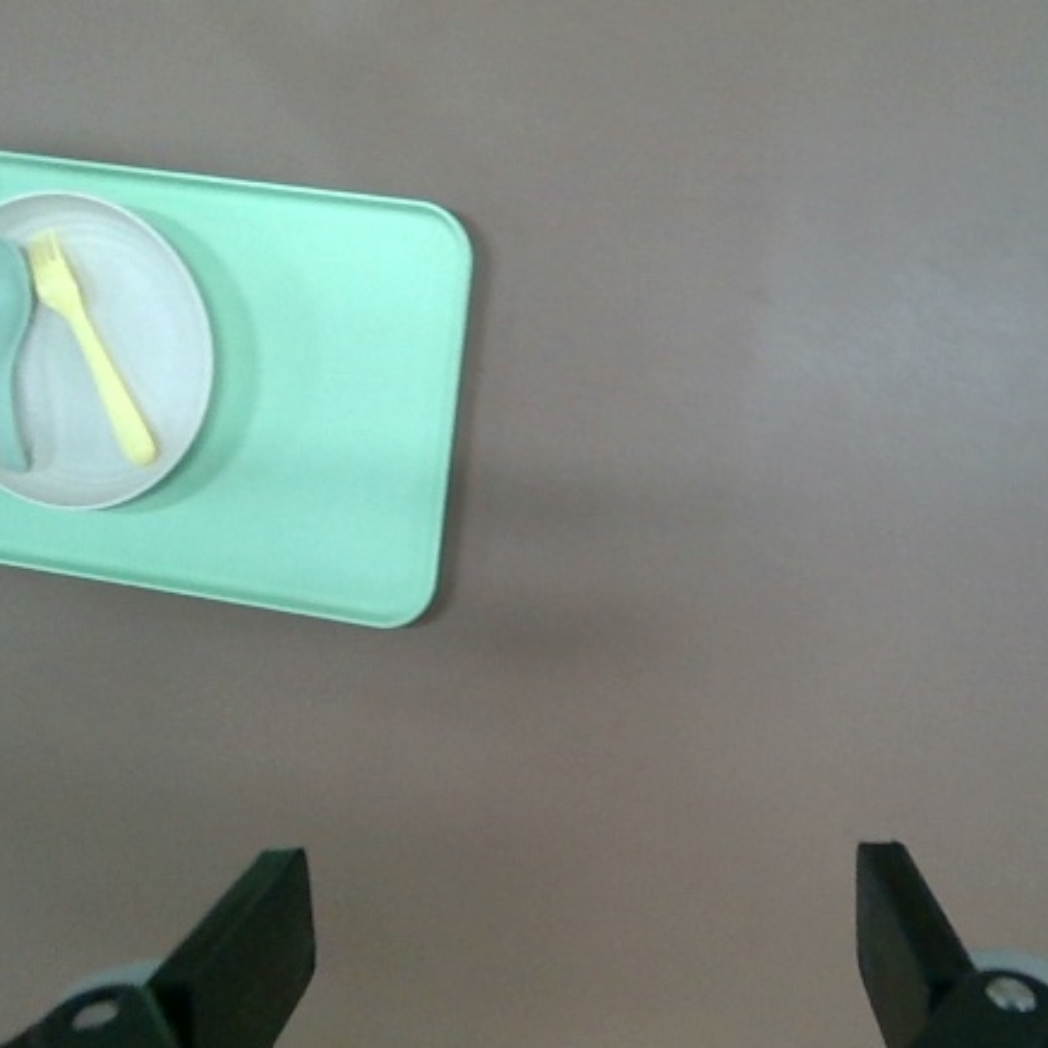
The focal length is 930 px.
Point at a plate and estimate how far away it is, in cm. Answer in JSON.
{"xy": [147, 312], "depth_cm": 58.3}
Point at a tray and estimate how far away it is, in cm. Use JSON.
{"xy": [308, 495], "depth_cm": 59.3}
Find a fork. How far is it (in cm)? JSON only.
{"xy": [56, 284], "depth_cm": 57.5}
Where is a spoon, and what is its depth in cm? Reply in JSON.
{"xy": [3, 267], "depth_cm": 57.4}
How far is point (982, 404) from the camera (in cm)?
54.3
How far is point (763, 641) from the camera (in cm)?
57.5
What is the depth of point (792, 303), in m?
0.55
